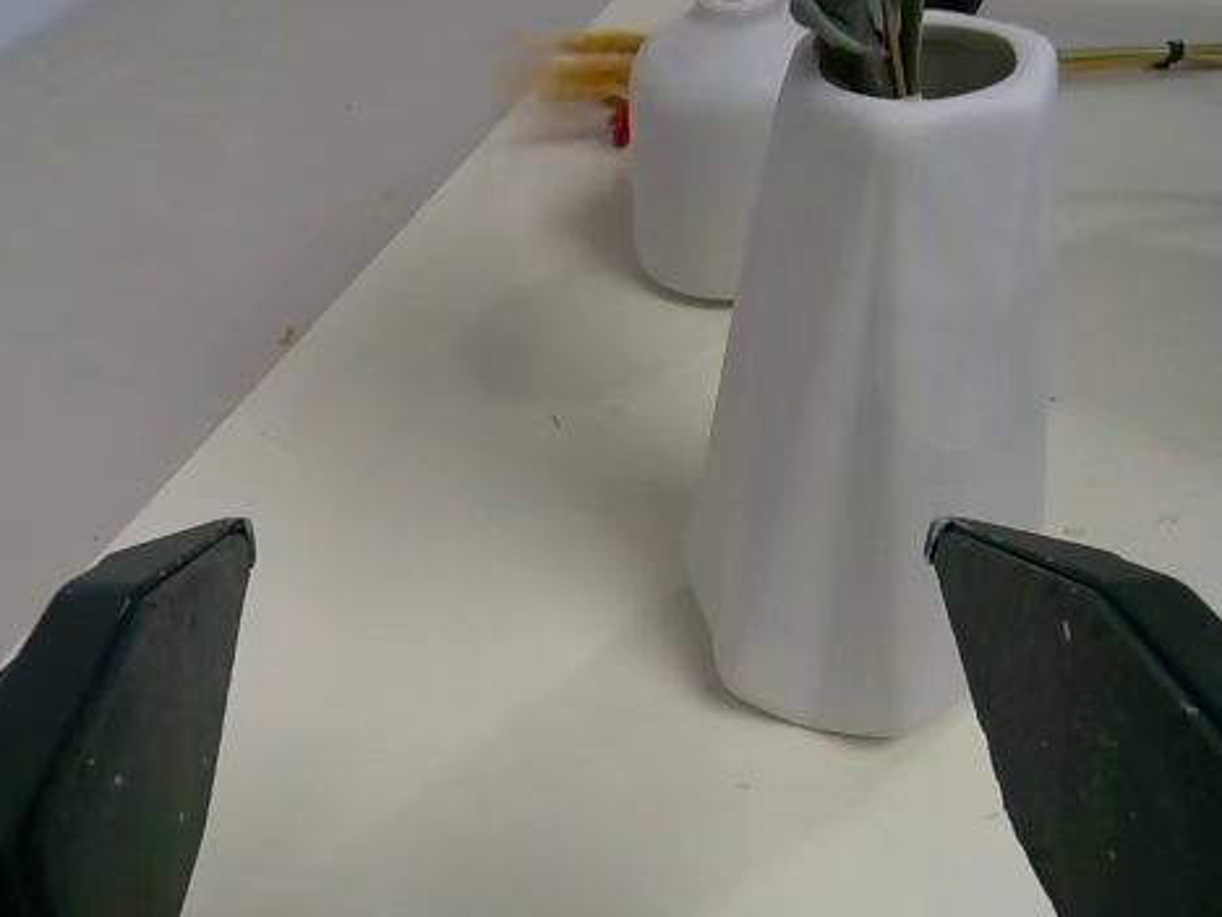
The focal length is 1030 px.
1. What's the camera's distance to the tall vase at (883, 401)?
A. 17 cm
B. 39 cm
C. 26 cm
A. 17 cm
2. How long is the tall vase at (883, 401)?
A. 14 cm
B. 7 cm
A. 14 cm
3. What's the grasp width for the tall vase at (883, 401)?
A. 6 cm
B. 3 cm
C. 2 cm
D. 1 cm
A. 6 cm
